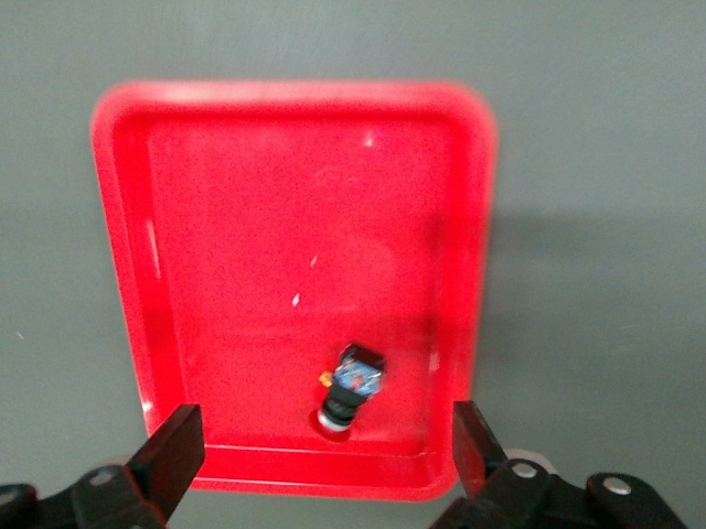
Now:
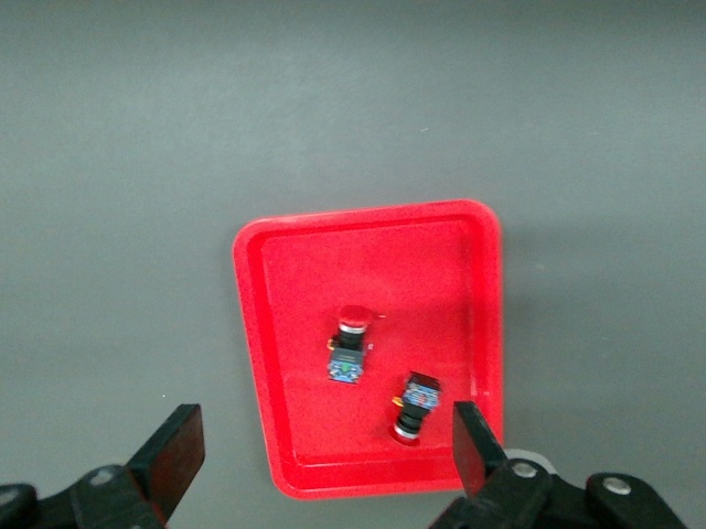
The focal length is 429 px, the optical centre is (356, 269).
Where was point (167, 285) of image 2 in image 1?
[6, 181]
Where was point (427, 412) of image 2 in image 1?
[362, 399]
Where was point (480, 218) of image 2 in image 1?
[469, 121]
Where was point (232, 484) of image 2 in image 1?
[106, 460]
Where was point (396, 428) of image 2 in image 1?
[320, 415]
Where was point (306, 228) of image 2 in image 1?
[205, 110]
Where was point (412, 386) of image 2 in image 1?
[347, 361]
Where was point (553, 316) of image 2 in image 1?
[555, 285]
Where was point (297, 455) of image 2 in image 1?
hidden
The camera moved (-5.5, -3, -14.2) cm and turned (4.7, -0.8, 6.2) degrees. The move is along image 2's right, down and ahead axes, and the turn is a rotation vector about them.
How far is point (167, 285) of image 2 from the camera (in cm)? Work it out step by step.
Same point in image 1: (6, 181)
Lens distortion: small
Without the rotation = (6, 181) rotated by (-4.7, 0.8, -6.2) degrees = (14, 255)
Shift in x = 14 - 167 = -153 px
Pixels from centre = 14 - 356 = -342 px
Depth = (focal length · move right - pixels from centre · move ahead) / shift = (429 · (-5.5) - (-342) · (-14.2)) / (-153) = (-2359.5 - 4856.4) / (-153) = -7215.9 / (-153) = 47.2 cm
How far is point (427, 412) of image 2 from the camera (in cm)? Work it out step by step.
Same point in image 1: (362, 399)
Lens distortion: small
Without the rotation = (362, 399) rotated by (-4.7, 0.8, -6.2) degrees = (385, 437)
Shift in x = 385 - 427 = -42 px
Pixels from centre = 385 - 356 = 29 px
Depth = (focal length · move right - pixels from centre · move ahead) / shift = (429 · (-5.5) - 29 · (-14.2)) / (-42) = (-2359.5 - (-411.8)) / (-42) = -1947.7 / (-42) = 46.4 cm
